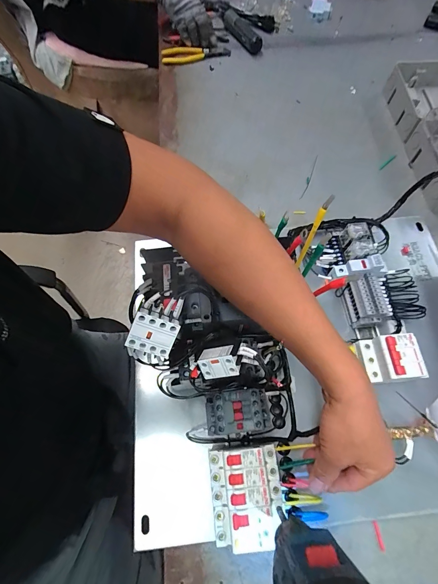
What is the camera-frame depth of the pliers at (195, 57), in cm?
73.2
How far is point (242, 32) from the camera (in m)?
0.756
